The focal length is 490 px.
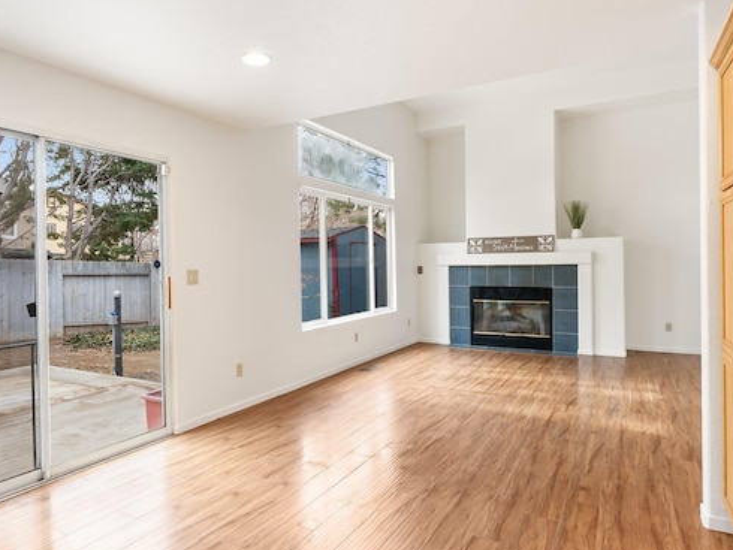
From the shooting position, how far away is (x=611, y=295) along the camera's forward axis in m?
6.60

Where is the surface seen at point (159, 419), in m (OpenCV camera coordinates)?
(-1.54, 1.07, 3.49)

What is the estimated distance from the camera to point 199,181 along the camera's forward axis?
3.75 m

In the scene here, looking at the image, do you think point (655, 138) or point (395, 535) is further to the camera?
point (655, 138)

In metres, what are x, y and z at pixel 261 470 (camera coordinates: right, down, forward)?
(-0.65, 1.19, 2.92)

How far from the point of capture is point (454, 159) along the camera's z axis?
8.04m

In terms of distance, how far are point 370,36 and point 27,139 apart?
2.03 metres

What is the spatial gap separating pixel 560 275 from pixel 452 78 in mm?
4373

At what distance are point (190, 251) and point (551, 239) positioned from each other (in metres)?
5.03

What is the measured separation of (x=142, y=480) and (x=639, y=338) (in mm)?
6486

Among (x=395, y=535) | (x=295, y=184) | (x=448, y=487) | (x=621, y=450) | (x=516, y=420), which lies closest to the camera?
(x=395, y=535)

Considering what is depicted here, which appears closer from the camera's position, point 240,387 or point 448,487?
point 448,487

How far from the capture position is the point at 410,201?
24.5 ft

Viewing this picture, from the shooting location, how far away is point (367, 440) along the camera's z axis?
347cm

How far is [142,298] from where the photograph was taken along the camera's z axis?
3.36 m

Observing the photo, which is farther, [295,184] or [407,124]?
[407,124]

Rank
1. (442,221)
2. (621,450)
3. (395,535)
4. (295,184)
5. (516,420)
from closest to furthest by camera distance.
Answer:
(395,535)
(621,450)
(516,420)
(295,184)
(442,221)

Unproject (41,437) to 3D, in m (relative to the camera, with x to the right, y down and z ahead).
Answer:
(-1.90, 0.95, 2.69)

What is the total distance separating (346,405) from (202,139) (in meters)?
2.55

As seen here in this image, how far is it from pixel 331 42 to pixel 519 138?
5087 mm

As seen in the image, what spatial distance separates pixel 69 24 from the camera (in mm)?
2215

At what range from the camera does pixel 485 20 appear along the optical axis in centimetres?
241

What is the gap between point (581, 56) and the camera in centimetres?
292
